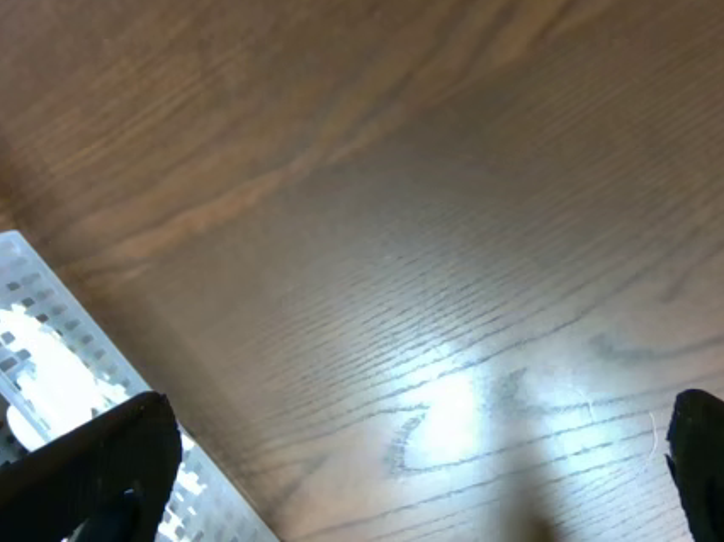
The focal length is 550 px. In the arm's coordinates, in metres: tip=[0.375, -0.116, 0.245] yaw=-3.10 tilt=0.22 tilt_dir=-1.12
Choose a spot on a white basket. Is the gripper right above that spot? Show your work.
White basket: at (0, 366)
Spot straight below the gripper: (451, 195)
Gap right in the image ≈ -0.252 m
Gap up in the image ≈ -0.089 m
Image right, in the arm's axes = (cos(yaw), sin(yaw)) = (cos(-3.10), sin(-3.10)) = (-0.999, -0.042)
Image up, in the arm's axes = (-sin(yaw), cos(yaw)) = (0.042, -0.999)
Move = gap right × image right + gap up × image up = -0.252 × (-0.999, -0.042) + (-0.089) × (0.042, -0.999) = (0.248, 0.099) m
New position = tip + move = (0.375, -0.116) + (0.248, 0.099) = (0.623, -0.017) m
Distance to move = √(0.248² + 0.099²) = 0.267 m
Lined up (within 0.02 m)? 0.267 ≥ 0.02, so no
